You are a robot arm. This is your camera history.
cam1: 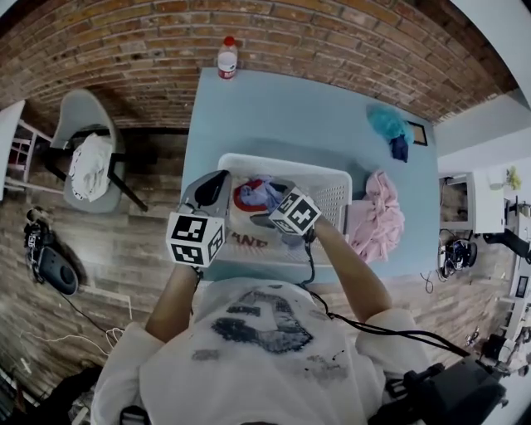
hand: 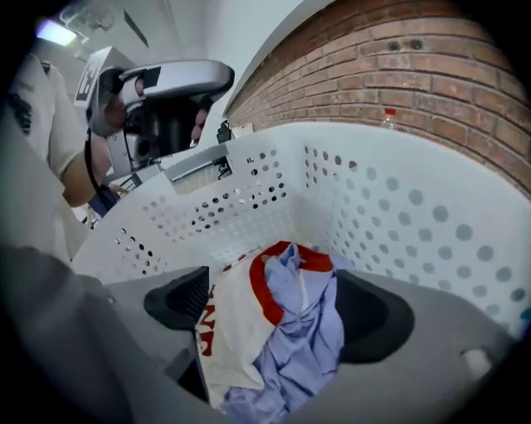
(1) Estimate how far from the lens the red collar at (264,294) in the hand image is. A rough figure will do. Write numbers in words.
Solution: Fourteen centimetres
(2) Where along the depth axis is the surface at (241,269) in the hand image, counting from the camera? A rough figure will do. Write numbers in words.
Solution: Eighteen centimetres
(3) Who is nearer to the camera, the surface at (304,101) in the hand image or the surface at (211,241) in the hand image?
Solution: The surface at (211,241) in the hand image
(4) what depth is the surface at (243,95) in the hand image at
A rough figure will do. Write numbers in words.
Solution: One hundred thirty-one centimetres
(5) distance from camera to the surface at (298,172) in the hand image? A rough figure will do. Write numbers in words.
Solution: Sixteen centimetres
